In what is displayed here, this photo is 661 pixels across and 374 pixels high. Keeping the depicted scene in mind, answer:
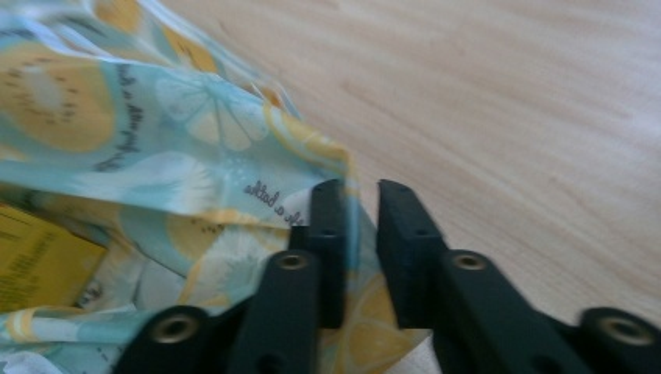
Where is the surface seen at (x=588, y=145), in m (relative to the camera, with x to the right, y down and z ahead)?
(0.130, -0.021, 0.169)

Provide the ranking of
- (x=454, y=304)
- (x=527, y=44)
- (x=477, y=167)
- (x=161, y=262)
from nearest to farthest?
(x=454, y=304) → (x=161, y=262) → (x=477, y=167) → (x=527, y=44)

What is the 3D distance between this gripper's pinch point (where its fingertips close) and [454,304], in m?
0.05

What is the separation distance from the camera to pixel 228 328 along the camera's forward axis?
0.06 m

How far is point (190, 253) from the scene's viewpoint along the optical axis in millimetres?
129

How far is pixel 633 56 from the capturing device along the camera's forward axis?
19.3 centimetres

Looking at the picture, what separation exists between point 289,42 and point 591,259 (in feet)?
0.62

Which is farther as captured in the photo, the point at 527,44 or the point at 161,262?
the point at 527,44

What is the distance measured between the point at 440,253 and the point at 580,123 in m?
0.15

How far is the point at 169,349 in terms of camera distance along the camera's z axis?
0.05m

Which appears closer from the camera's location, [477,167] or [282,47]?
[477,167]

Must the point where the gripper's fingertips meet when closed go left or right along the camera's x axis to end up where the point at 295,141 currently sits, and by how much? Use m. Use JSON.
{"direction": "left", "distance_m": 0.022}

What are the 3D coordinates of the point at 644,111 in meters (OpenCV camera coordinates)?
(0.165, -0.039, 0.177)

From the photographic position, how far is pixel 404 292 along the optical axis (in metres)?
0.08

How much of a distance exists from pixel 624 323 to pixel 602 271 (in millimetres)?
112

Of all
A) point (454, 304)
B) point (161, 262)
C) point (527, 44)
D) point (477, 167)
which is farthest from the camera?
point (527, 44)

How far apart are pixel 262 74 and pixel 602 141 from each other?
0.18 m

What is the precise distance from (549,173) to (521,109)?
0.04 m

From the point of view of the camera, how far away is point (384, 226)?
0.09 metres

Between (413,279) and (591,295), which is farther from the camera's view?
(591,295)

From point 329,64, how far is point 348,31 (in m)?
0.03

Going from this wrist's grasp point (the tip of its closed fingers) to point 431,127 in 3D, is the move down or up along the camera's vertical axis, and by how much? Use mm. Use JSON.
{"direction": "up", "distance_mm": 37}

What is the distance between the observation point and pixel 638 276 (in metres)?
0.14

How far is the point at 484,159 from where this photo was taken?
167 millimetres

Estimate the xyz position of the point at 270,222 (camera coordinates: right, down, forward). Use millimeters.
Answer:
(-22, 13, 126)

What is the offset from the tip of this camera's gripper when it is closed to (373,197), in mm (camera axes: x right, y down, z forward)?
(12, -2, 48)

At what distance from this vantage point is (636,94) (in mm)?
181
